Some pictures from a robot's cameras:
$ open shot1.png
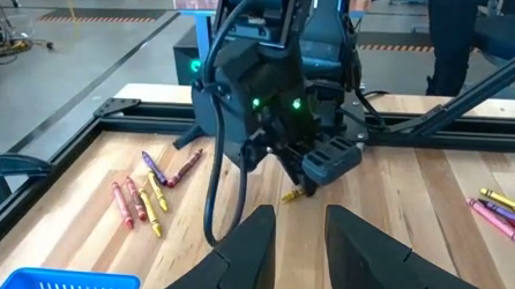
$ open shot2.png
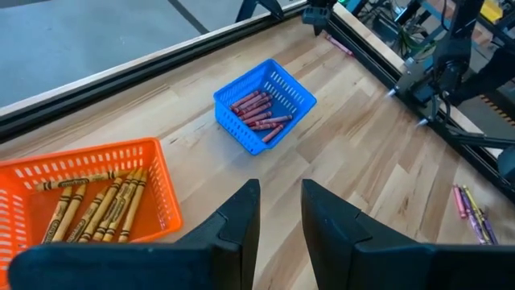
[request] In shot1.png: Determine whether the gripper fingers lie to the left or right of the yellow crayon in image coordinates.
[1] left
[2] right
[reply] [2]
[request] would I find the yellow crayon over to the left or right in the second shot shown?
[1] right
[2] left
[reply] [2]
